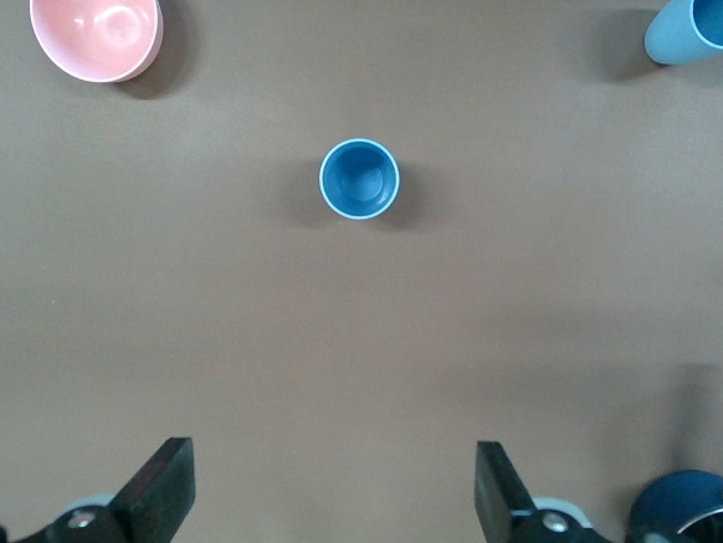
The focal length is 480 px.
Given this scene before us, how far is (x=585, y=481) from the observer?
0.637 m

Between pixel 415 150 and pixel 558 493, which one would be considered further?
pixel 558 493

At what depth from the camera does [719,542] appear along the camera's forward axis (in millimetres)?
563

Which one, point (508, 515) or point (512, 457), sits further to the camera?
point (512, 457)

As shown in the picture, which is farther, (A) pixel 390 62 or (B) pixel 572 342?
(B) pixel 572 342

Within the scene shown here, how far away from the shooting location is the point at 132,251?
608mm

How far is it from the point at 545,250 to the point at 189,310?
0.454 m

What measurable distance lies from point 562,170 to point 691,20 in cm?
18.3

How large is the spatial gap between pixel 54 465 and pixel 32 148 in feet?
1.404

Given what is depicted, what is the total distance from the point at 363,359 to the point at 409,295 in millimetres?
103

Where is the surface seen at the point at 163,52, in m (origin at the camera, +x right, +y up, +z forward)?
(-0.231, 0.255, 0.564)

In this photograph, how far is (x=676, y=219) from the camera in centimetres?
57.0

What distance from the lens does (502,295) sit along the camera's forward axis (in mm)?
597

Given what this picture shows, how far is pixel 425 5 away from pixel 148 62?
31.6cm

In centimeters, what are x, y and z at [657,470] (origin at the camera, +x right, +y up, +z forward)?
(39.8, -26.7, 62.9)

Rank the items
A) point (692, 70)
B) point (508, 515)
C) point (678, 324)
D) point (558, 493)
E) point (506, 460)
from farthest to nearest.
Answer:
point (558, 493), point (678, 324), point (692, 70), point (506, 460), point (508, 515)

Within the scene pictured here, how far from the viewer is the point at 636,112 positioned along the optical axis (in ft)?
1.809

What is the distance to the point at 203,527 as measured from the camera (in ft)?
2.216

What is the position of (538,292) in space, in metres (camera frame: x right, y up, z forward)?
(0.221, -0.026, 0.594)

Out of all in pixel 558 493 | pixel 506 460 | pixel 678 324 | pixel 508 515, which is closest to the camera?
pixel 508 515

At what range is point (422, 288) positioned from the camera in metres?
0.600

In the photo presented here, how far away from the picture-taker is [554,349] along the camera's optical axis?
60.6 centimetres

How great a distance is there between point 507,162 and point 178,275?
42.9 centimetres
